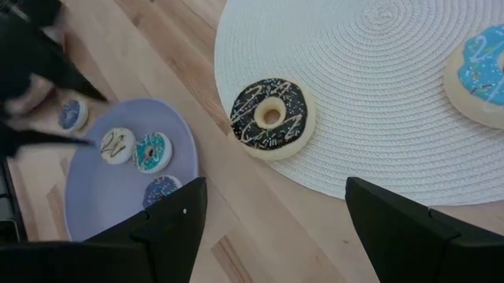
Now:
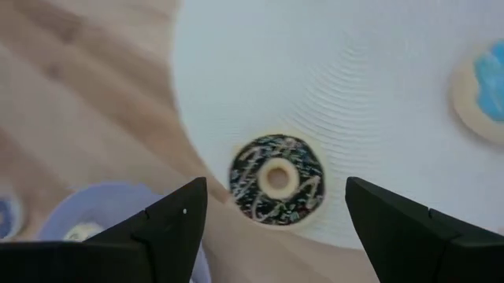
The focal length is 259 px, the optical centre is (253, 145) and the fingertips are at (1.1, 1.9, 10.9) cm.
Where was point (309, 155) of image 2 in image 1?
[298, 97]
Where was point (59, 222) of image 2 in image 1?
[103, 127]
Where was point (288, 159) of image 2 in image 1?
[281, 98]
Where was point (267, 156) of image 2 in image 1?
[266, 93]
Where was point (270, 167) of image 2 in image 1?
[266, 103]
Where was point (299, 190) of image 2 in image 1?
[283, 123]
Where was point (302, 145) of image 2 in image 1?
[294, 88]
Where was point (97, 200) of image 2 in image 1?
[134, 110]
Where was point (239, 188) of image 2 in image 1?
[237, 114]
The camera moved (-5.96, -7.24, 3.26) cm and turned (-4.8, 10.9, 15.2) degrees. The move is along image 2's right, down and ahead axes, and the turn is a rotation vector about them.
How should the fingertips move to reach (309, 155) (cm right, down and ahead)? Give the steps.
Match in image 1: (298, 97)
Lens distortion: small
With the camera's turn undone = (298, 97) rotated by (4.8, -10.9, -15.2) degrees = (232, 71)
Shift in y = 71 - 155 = -84 px
Pixels from centre = 71 - 145 = -74 px
Depth = (focal length × move down - pixels from centre × move ahead) / shift = (259 × (-7.24) - (-74) × 3.26) / (-84) = (-1875.16 - (-241.24)) / (-84) = -1633.92 / (-84) = 19.5 cm
Right of the camera = (x - centre x) × depth / focal length = (309 - 253) × 19.5 / 259 = 4.2 cm
Down from the camera = (y - centre y) × depth / focal length = (155 - 145) × 19.5 / 259 = 0.8 cm
Offset = (right, down, depth) - fingertips = (4.2, 0.8, 19.5) - (1.1, 1.9, 10.9) = (3.1, -1.1, 8.6) cm
If I closed now, would that point be between the fingertips? no
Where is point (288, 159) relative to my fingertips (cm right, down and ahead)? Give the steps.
Match in image 1: (281, 98)
Lens distortion: small
With the camera's turn undone = (281, 98) rotated by (4.8, -10.9, -15.2) degrees = (216, 76)
Shift in y = 76 - 159 = -83 px
Pixels from centre = 76 - 145 = -69 px
Depth = (focal length × move down - pixels from centre × move ahead) / shift = (259 × (-7.24) - (-69) × 3.26) / (-83) = (-1875.16 - (-224.94)) / (-83) = -1650.22 / (-83) = 19.9 cm
Right of the camera = (x - centre x) × depth / focal length = (288 - 253) × 19.9 / 259 = 2.7 cm
Down from the camera = (y - centre y) × depth / focal length = (159 - 145) × 19.9 / 259 = 1.1 cm
Offset = (right, down, depth) - fingertips = (2.7, 1.1, 19.9) - (1.1, 1.9, 10.9) = (1.6, -0.8, 9.0) cm
If I closed now, would that point be between the fingertips? no
